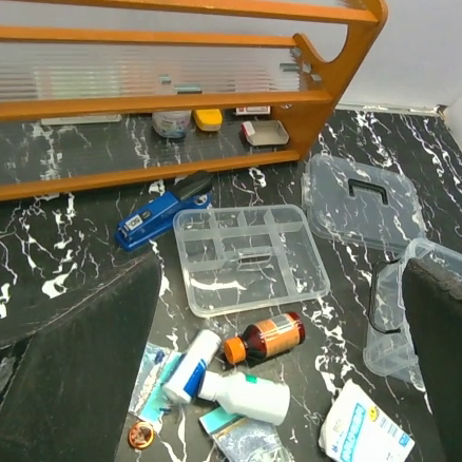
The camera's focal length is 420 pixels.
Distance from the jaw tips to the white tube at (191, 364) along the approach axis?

approx. 9 cm

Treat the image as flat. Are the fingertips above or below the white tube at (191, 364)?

above

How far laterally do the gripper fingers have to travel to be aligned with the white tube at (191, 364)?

10 cm to the left

